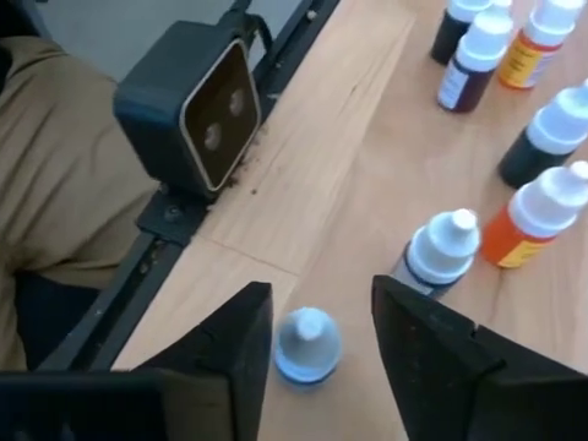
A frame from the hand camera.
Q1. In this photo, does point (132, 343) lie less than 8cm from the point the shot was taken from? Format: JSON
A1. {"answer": false}

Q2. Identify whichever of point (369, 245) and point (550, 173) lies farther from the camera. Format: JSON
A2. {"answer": "point (369, 245)"}

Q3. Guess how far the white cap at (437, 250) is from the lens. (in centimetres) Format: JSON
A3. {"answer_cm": 11}

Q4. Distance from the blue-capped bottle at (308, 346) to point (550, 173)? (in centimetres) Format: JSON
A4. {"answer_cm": 9}

